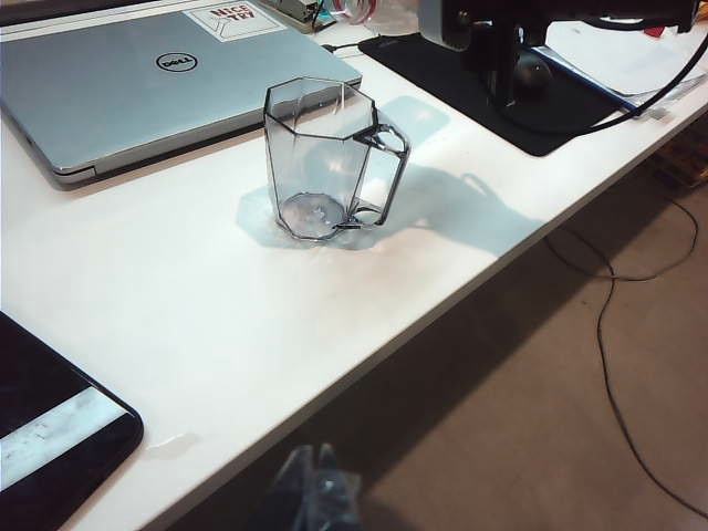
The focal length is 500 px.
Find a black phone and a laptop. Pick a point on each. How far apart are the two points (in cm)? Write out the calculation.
Black phone: pixel (68, 430), depth ≈ 27.2 cm
Laptop: pixel (106, 99), depth ≈ 46.0 cm
Offset in the image plane ≈ 25.3 cm
Depth offset = 46.0 − 27.2 = 18.8 cm
Straight-line distance = √(offset in the image plane² + depth offset²) = √(25.3² + 18.8²) = 31.5 cm
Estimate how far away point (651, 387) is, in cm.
128.1
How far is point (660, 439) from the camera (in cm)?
118.7
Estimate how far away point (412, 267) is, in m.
0.40
